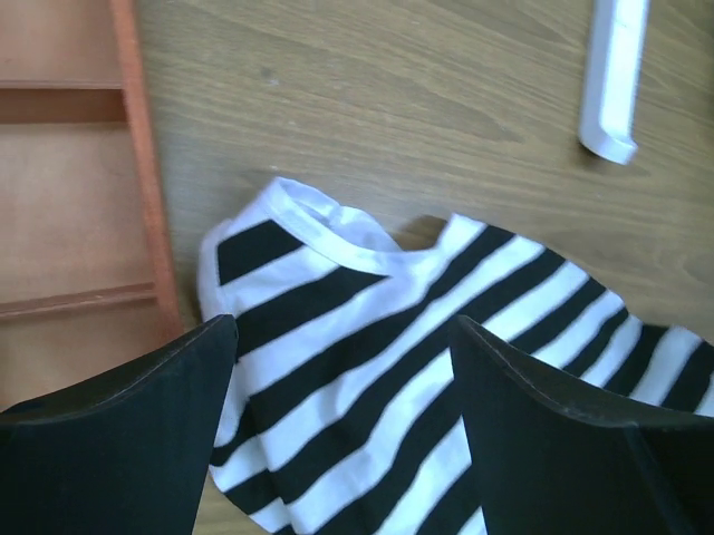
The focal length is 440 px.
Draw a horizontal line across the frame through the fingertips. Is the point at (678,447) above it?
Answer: no
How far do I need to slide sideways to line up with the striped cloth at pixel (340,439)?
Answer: left: 0.4 centimetres
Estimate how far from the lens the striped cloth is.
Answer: 22.5 centimetres
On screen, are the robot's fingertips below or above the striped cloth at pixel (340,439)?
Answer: above
